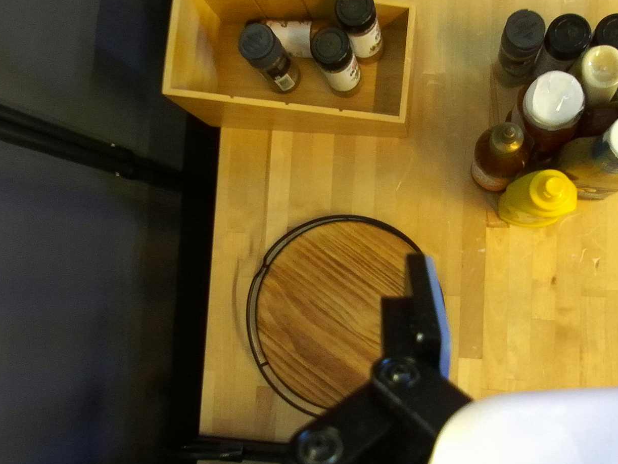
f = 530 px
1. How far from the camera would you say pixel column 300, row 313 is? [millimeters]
~659 mm
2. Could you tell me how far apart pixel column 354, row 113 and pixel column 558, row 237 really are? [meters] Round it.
~0.29 m
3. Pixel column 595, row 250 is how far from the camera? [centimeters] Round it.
~60 cm
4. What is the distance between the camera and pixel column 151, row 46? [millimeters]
~858 mm
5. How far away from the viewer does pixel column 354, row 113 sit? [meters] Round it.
~0.61 m
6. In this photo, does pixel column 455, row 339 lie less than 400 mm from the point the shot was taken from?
no
